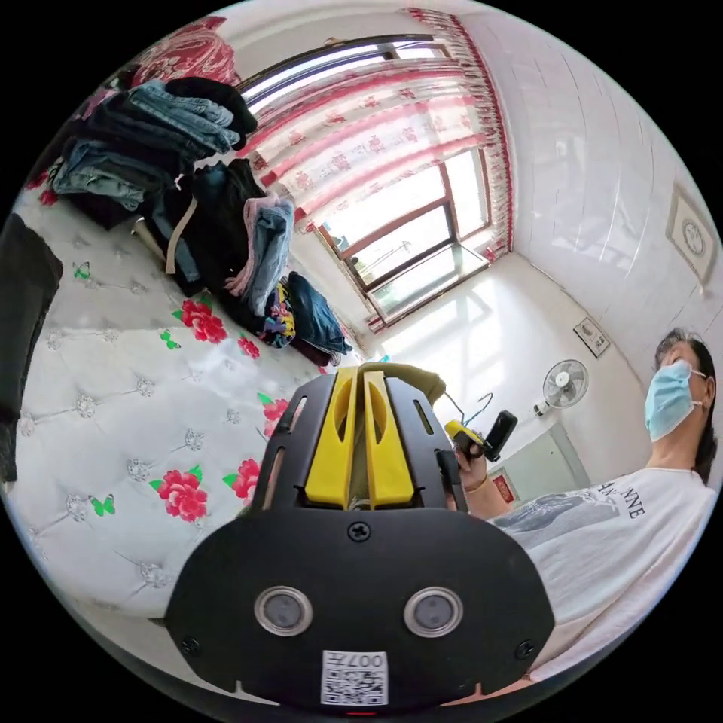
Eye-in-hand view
Euclidean the spot at column 383, row 253–the spot at column 485, row 360 (m)	1.68
measured depth of the spot at column 383, row 253 (m)	2.31
the spot at column 538, row 319 farther than the spot at column 254, row 229 by (m)	1.46
the spot at column 288, row 288 observed depth (m)	0.79
true distance the spot at column 538, row 319 to the spot at column 320, row 254 (m)	2.41
range to the spot at column 320, row 254 (m)	1.77
